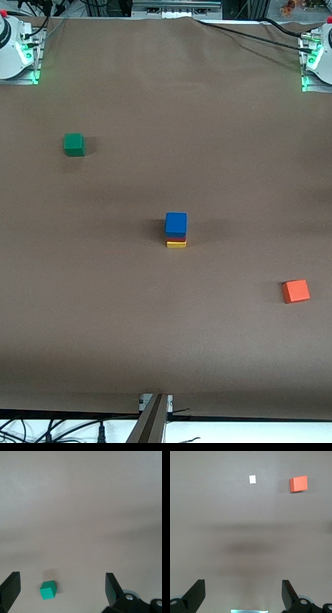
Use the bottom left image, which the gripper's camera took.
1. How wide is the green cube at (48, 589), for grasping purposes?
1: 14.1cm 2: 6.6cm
2
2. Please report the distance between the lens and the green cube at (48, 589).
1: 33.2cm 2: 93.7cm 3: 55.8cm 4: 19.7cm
3
